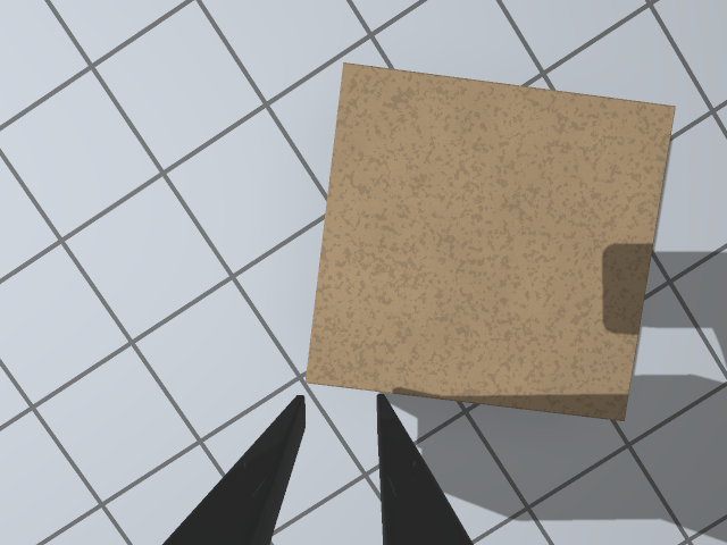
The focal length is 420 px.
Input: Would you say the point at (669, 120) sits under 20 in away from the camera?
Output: yes
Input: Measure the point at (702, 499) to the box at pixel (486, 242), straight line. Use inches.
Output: 7.0 in
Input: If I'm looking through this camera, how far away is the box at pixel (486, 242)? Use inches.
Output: 6.2 in
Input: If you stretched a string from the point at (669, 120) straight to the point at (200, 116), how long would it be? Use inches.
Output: 7.6 in
